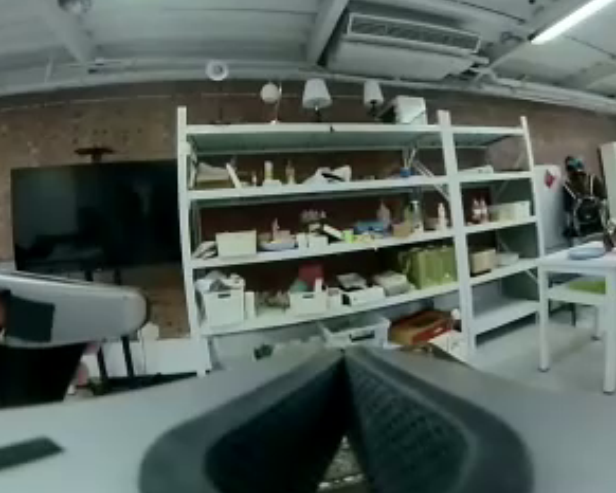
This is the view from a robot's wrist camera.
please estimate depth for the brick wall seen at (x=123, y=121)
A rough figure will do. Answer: 245 cm.
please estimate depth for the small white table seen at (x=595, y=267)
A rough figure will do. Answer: 137 cm.
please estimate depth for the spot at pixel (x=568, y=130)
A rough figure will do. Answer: 351 cm.
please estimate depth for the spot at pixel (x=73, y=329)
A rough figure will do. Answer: 15 cm.
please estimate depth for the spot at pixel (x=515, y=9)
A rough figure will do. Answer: 201 cm.
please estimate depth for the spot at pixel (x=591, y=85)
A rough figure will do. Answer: 308 cm.
